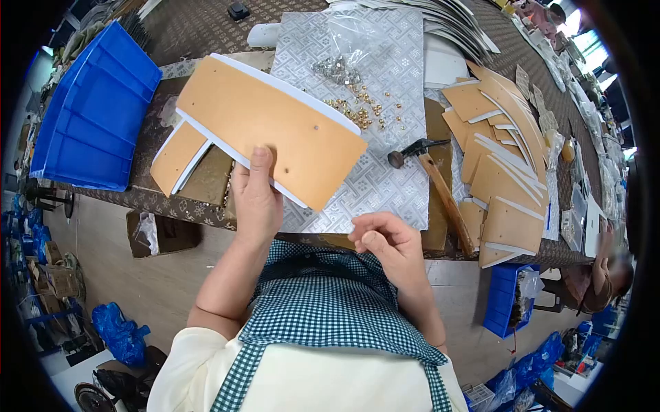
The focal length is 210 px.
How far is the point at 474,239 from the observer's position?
36.0cm

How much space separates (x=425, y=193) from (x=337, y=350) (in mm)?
298

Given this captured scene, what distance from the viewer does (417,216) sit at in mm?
346

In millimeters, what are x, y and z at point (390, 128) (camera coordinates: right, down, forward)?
(127, -144, 361)

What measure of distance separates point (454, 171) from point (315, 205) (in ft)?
1.04

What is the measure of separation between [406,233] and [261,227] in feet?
0.58

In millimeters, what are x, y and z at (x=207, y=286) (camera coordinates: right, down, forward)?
(-179, 126, 275)

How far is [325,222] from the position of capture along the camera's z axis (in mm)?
343

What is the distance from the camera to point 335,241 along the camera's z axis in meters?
0.35

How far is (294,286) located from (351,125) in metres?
0.25

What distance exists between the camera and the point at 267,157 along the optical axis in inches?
8.57

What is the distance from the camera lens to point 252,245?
0.25m

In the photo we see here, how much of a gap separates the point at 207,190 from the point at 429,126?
45.1 centimetres

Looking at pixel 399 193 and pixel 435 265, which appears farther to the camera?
pixel 435 265

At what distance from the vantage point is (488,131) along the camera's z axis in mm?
346

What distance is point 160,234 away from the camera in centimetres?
83.4

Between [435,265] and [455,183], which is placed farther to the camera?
[435,265]

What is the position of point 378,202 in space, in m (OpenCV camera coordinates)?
(0.095, -0.006, 0.348)

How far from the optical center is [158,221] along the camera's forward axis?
2.822 ft

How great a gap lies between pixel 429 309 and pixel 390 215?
0.551 feet

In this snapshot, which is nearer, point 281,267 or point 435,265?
point 281,267
